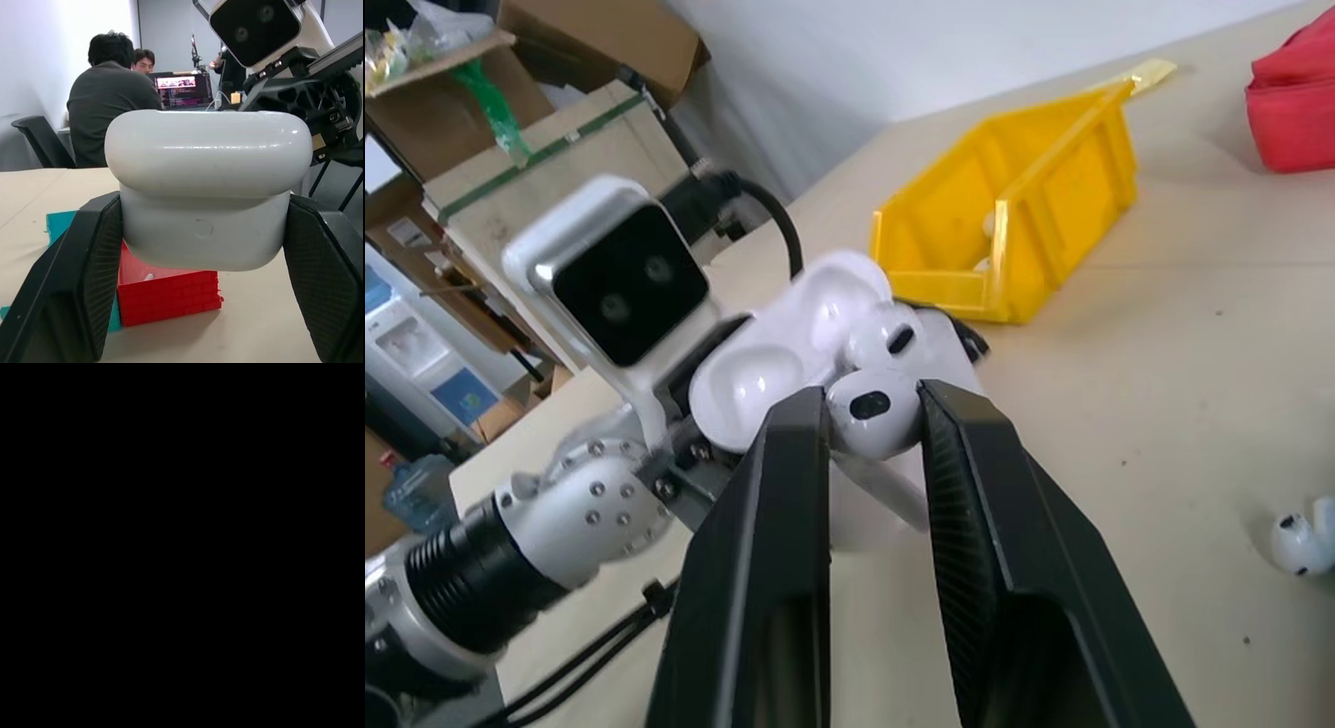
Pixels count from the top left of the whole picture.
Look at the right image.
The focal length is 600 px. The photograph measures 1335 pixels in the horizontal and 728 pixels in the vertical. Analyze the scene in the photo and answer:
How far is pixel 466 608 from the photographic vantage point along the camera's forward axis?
0.229 metres

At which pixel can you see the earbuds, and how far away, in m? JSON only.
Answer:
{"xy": [871, 415], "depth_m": 0.097}

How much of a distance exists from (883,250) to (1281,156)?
0.248 meters

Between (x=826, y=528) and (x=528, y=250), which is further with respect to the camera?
(x=528, y=250)

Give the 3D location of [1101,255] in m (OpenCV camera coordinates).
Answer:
(0.176, -0.073, 0.405)

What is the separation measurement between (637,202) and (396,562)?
7.15 inches

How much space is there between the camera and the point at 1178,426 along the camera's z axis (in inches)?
10.41

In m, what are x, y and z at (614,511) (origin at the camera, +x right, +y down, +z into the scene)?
(-0.091, 0.059, 0.238)

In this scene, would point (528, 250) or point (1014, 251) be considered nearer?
point (528, 250)

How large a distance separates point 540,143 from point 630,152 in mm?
149

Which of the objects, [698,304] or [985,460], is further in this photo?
[698,304]

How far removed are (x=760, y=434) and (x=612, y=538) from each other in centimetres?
19.3

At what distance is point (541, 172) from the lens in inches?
37.73

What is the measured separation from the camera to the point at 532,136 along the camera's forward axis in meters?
0.948

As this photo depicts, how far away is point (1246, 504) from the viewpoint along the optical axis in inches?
8.66

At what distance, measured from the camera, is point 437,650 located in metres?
0.225

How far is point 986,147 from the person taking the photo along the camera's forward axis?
0.481m

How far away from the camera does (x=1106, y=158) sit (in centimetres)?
39.1
